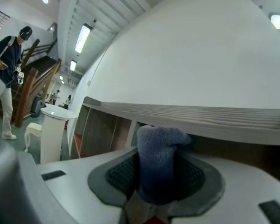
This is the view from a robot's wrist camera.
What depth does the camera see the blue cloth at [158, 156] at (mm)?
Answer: 75mm
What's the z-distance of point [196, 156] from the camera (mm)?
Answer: 62mm
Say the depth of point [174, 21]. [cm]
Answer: 37.1cm
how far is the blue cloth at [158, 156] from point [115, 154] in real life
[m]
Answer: 0.037m
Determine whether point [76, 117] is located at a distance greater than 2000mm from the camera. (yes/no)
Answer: no
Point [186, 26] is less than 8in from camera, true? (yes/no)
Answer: no
